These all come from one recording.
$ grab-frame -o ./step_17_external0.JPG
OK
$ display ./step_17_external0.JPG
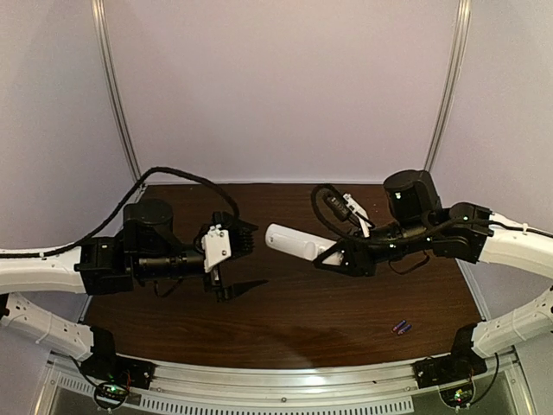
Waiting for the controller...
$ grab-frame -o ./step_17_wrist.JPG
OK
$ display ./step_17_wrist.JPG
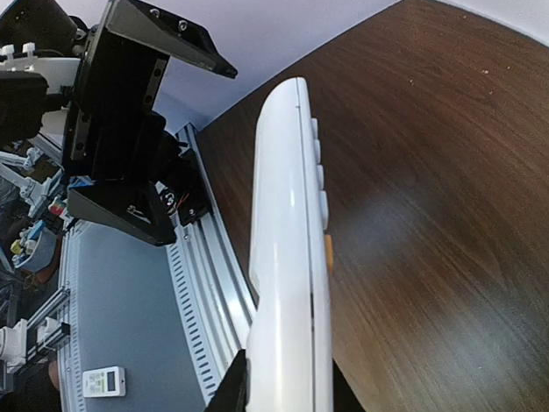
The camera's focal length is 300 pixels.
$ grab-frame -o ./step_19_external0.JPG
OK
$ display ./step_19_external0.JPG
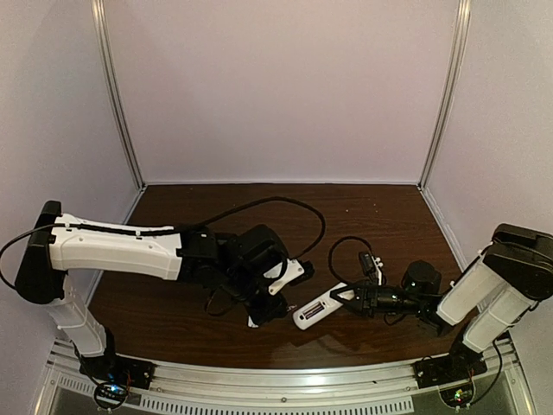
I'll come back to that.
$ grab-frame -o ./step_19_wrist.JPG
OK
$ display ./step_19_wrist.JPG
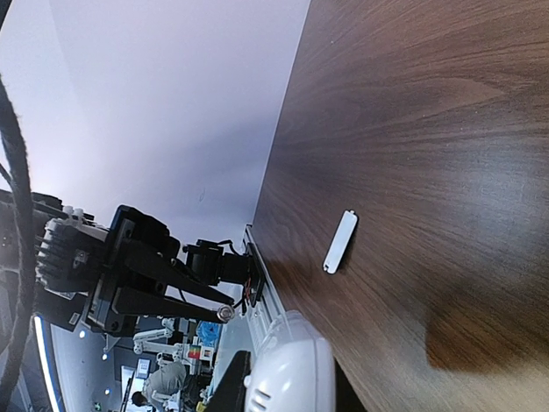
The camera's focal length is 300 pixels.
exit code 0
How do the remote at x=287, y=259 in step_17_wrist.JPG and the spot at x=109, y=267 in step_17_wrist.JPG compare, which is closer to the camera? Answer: The remote at x=287, y=259 in step_17_wrist.JPG.
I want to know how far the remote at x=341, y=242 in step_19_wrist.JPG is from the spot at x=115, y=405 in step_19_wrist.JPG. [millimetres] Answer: ~6040 mm.
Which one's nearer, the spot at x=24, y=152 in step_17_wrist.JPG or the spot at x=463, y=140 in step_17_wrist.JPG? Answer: The spot at x=463, y=140 in step_17_wrist.JPG.
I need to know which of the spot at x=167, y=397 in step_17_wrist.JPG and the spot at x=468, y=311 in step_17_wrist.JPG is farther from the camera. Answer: The spot at x=167, y=397 in step_17_wrist.JPG.
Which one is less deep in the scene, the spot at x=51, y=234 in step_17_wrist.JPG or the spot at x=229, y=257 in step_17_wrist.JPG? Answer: The spot at x=229, y=257 in step_17_wrist.JPG.
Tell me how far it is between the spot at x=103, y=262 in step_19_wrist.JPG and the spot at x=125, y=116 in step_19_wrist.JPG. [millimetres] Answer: ~636 mm.
